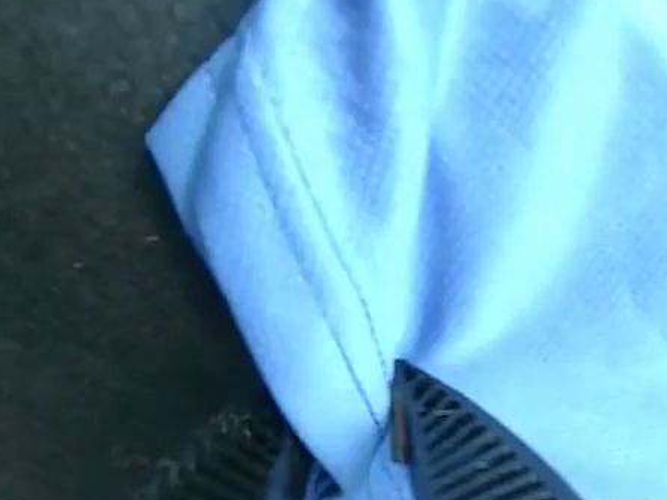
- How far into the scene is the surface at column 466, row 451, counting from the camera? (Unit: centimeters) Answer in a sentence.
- From the lens, the surface at column 466, row 451 is about 9.8 centimeters away.
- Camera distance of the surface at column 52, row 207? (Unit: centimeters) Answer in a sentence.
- The estimated depth of the surface at column 52, row 207 from the camera is 11.2 centimeters.
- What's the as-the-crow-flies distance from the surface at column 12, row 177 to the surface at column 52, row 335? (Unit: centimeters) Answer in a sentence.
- The surface at column 52, row 335 lies at a distance from the surface at column 12, row 177 of about 3.0 centimeters.
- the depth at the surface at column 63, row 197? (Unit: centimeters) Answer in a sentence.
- In camera coordinates, the surface at column 63, row 197 has a depth of 11.1 centimeters.
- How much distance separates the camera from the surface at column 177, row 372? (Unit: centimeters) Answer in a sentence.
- From the viewpoint of this photo, the surface at column 177, row 372 is 12.6 centimeters away.
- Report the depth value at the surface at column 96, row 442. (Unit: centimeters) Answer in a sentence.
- From the lens, the surface at column 96, row 442 is about 13.4 centimeters away.
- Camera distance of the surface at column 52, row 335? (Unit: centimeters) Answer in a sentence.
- The range from the camera to the surface at column 52, row 335 is 12.4 centimeters.
